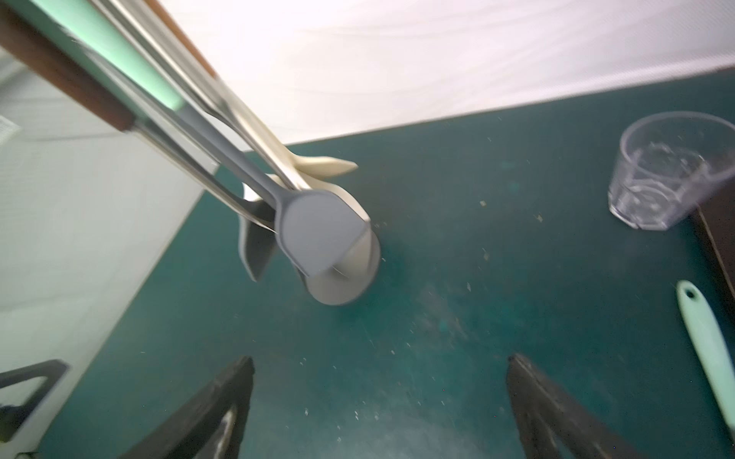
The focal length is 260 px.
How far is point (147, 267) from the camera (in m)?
0.672
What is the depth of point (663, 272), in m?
0.273
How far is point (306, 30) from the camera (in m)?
0.497
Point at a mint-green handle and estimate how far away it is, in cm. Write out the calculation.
Position in the image: (75, 15)
Edges: (103, 57), (120, 34)
Size in pixels = √((120 - 103)² + (57 - 34)²) = 29 px
Actual size ≈ 1.7 cm
Depth = focal length × actual size / size in pixels = 260 × 1.7 / 29 = 15.2 cm
